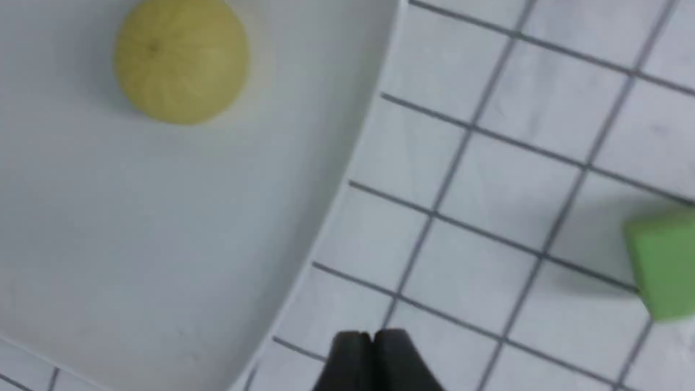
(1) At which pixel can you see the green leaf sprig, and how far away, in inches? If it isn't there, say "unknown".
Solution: unknown
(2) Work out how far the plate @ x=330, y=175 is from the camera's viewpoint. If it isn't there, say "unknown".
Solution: 10.8 inches
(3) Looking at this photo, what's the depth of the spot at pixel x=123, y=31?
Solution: 10.2 inches
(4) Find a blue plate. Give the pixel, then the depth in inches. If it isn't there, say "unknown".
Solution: unknown
